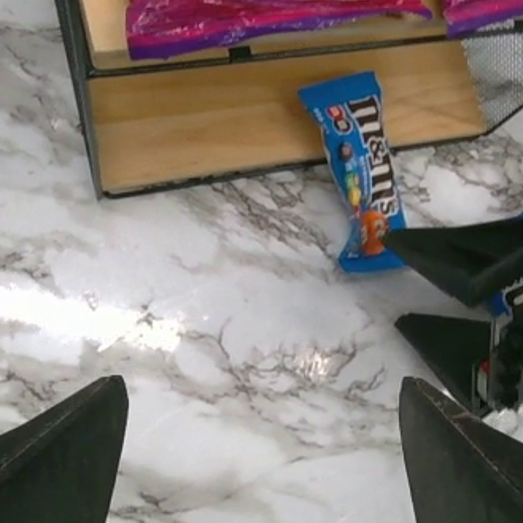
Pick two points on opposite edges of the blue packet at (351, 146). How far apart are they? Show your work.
True size: about 13.3 cm
Opposite edges: (336, 78), (381, 270)
Size in the image = sqrt((381 - 336)^2 + (270 - 78)^2) = 197 px
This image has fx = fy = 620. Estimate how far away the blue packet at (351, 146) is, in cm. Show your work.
Depth = focal length * true size / size in the image = 620 * 13.3 / 197 = 41.9 cm
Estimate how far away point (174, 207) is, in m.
0.42
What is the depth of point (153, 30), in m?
0.24
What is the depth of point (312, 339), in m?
0.43
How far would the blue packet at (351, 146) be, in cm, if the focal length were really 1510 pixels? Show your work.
Depth = focal length * true size / size in the image = 1510 * 13.3 / 197 = 101.9 cm
